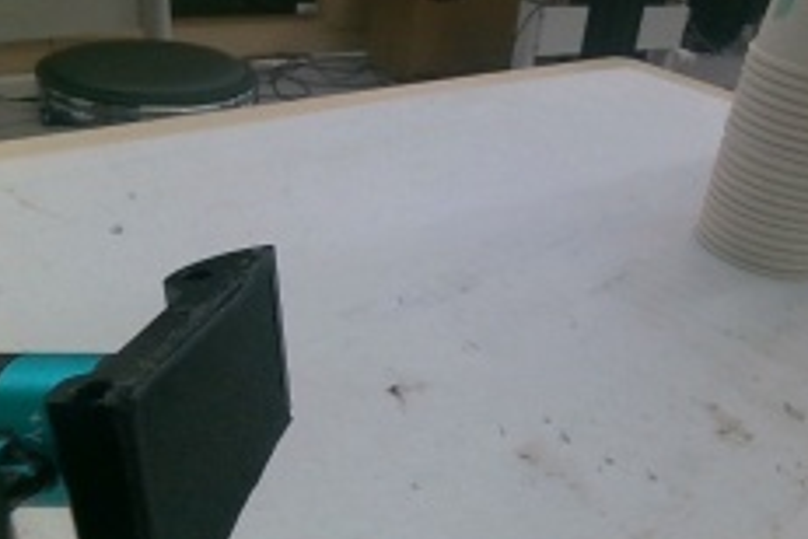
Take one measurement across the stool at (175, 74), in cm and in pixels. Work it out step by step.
Real span ≈ 29.8 cm
Edges: (44, 89), (250, 66)
Apparent span = √((250 - 44)² + (89 - 66)²) = 207 px
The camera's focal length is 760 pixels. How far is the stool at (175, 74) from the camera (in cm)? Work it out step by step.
Distance = focal length · real span / apparent span = 760 · 29.8 / 207 = 109.4 cm
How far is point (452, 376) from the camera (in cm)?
27.1
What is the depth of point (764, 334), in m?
0.328
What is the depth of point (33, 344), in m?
0.252
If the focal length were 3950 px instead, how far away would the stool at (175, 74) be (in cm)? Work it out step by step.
Distance = focal length · real span / apparent span = 3950 · 29.8 / 207 = 568.6 cm
